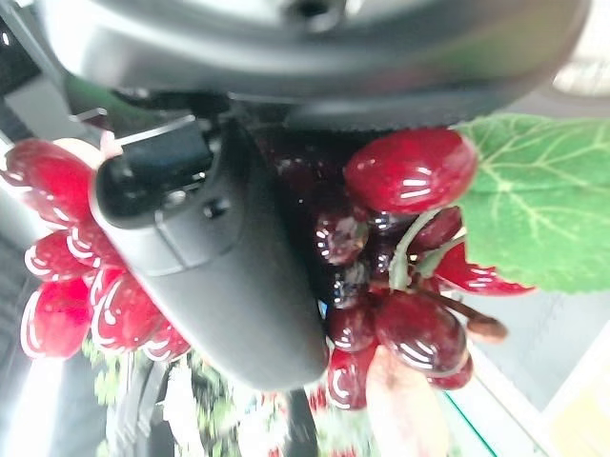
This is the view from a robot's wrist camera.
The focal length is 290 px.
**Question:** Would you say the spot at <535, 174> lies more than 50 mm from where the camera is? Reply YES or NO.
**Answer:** YES

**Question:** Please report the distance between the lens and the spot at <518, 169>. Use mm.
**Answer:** 77

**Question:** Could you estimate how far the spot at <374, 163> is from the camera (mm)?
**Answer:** 68

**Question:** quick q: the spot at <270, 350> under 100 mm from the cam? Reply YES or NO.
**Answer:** YES

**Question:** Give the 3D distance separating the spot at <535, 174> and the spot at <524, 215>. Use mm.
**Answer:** 11

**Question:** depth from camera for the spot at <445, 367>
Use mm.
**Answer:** 85

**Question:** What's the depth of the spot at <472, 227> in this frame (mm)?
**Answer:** 87

